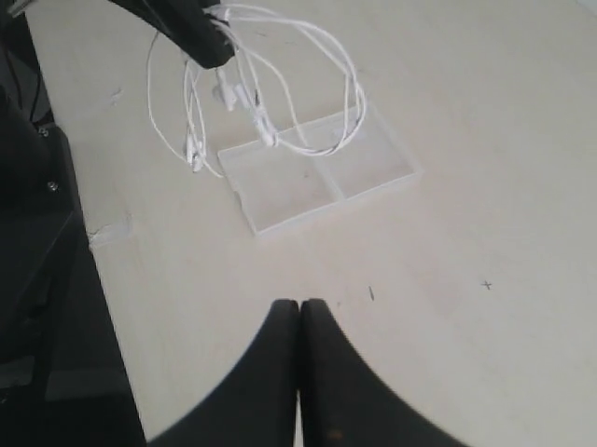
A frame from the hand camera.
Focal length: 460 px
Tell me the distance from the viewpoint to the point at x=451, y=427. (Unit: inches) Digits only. 14.3
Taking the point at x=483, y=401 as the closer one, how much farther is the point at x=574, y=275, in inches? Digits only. 2.2
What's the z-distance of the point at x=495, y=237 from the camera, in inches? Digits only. 17.7
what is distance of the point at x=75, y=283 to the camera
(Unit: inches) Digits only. 18.8
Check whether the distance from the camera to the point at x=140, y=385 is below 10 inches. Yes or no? no
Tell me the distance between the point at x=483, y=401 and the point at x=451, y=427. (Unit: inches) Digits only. 1.4
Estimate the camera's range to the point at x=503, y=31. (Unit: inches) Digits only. 24.0
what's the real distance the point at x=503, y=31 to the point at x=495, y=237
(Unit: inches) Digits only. 12.4
